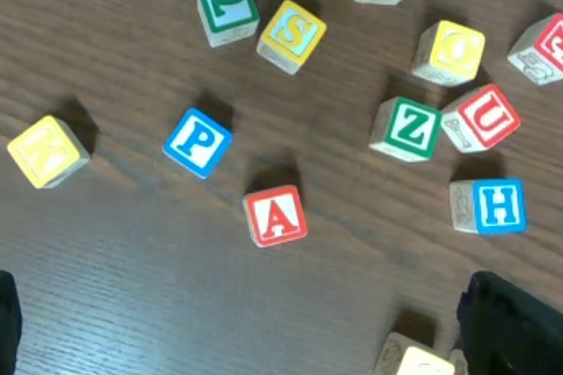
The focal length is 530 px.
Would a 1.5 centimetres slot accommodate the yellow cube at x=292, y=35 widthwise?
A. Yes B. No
B
